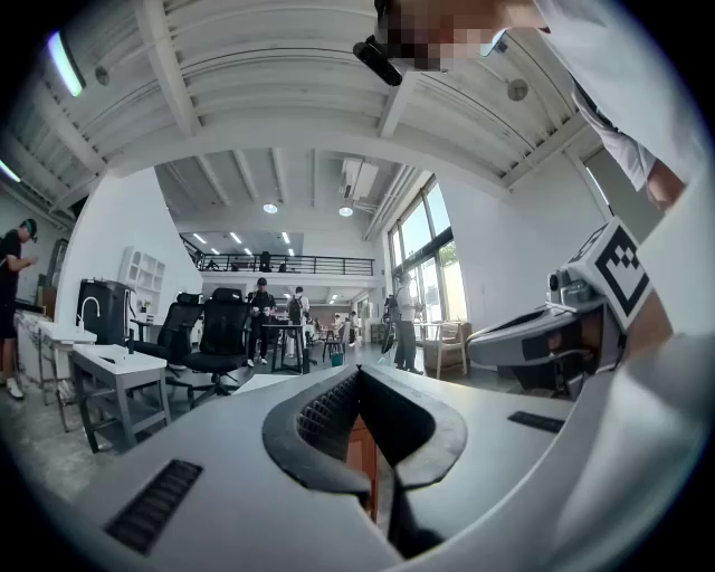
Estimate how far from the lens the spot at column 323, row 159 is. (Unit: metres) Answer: 5.177 m
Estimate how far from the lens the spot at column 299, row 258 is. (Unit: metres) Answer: 7.538 m
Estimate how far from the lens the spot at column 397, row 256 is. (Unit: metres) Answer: 6.777 m
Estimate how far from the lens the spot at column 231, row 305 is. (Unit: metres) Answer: 1.692 m
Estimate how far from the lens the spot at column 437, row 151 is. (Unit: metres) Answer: 1.513 m
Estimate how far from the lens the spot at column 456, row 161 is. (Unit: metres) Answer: 1.584 m
